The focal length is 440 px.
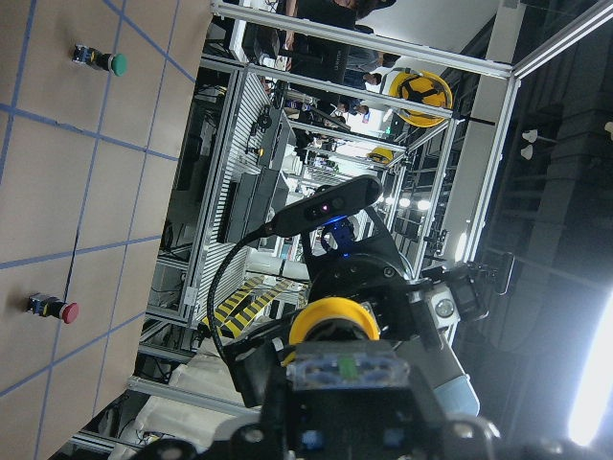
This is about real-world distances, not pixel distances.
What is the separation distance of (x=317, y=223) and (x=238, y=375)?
15.0 centimetres

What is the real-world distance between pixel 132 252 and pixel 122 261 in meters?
0.06

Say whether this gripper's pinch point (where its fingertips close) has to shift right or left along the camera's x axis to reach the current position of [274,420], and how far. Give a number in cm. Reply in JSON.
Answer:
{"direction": "left", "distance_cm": 2.2}

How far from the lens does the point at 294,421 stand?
4.78 inches

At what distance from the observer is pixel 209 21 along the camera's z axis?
1.33 m

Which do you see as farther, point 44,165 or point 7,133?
point 44,165

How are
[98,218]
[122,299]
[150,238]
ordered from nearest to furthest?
1. [98,218]
2. [122,299]
3. [150,238]

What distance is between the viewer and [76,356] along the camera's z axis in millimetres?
1011

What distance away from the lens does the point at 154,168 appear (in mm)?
1198

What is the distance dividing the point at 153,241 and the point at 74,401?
46.7cm

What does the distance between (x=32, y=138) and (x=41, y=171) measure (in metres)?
0.06

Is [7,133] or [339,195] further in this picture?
[7,133]

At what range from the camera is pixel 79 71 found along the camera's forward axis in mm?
777

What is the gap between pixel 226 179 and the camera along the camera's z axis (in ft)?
6.72

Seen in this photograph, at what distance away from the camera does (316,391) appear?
4.95 inches

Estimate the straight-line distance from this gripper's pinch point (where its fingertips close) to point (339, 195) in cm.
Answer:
18.4

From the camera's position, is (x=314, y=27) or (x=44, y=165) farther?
(x=314, y=27)

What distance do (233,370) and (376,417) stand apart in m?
0.10

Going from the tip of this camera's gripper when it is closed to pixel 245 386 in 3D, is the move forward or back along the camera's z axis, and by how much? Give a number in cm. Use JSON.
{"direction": "forward", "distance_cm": 3.8}

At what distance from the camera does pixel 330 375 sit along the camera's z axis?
5.19 inches

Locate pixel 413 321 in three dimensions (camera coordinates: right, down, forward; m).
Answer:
(0.057, 0.049, 0.244)

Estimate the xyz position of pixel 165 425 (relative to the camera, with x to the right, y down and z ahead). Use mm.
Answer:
(-719, 969, 2217)

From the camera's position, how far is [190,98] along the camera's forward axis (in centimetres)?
133.2

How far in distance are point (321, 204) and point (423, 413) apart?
8.73 inches

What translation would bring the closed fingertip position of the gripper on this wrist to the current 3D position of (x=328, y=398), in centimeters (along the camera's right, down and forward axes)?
(-0.7, -1.1, -3.6)

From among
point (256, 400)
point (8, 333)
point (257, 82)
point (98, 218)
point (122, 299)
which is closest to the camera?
point (256, 400)

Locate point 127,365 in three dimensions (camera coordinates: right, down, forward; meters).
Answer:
(-0.547, 0.404, 1.340)
